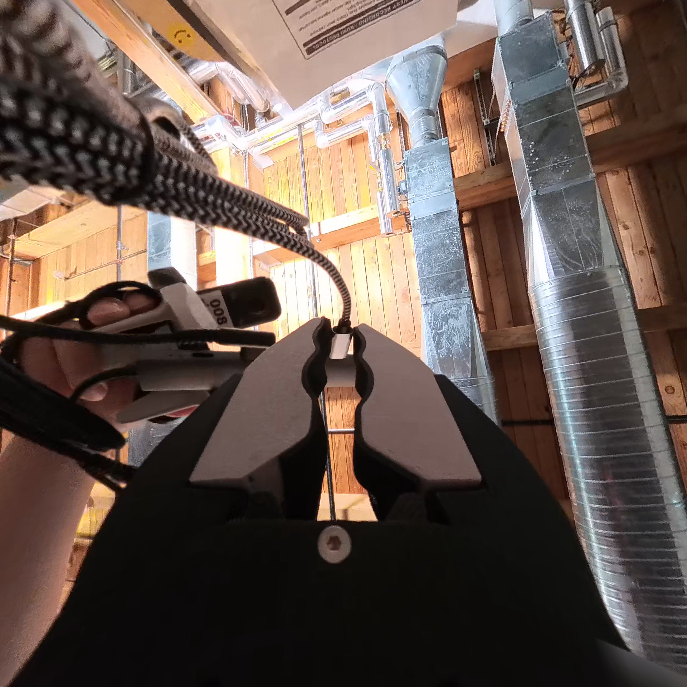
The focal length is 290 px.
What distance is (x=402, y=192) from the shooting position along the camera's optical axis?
7.142 ft

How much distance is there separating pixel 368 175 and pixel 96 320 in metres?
3.23

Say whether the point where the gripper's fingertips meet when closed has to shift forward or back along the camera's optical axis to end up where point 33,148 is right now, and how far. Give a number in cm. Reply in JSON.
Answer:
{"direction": "back", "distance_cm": 9.6}

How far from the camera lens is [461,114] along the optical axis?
2.62 meters

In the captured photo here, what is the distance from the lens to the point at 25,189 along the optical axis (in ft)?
11.89

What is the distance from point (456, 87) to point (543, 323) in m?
2.44

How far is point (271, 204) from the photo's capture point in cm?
9.7

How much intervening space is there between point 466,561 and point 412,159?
8.202 feet

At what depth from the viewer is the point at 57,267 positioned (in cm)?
469.7

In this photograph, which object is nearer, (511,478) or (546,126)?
(511,478)

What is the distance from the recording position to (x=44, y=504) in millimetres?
199

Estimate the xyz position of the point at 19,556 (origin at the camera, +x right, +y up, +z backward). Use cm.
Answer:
(-21.5, -14.1, -19.2)

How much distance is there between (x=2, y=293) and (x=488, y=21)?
700.0 centimetres

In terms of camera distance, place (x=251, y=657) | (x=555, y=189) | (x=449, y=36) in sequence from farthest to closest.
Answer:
1. (x=449, y=36)
2. (x=555, y=189)
3. (x=251, y=657)

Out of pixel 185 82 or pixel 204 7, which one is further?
pixel 185 82

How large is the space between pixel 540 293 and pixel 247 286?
1.92m

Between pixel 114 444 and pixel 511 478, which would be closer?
pixel 511 478

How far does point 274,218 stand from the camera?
99 mm

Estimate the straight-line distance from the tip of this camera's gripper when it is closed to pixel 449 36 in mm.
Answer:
3293

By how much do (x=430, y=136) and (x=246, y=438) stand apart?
262.1cm

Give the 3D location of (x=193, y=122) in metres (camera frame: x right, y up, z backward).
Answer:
(-1.417, 2.084, -2.715)

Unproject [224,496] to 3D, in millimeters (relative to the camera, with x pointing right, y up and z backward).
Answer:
(-25, -33, -61)

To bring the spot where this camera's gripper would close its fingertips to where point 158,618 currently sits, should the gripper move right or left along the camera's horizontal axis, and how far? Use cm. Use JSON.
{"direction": "left", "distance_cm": 2.7}

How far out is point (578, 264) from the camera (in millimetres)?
1578

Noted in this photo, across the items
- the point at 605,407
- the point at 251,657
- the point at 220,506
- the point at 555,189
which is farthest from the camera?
the point at 555,189

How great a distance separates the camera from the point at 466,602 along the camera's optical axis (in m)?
0.04

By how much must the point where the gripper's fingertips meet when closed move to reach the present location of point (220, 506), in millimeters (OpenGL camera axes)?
(-25, -43, 85)
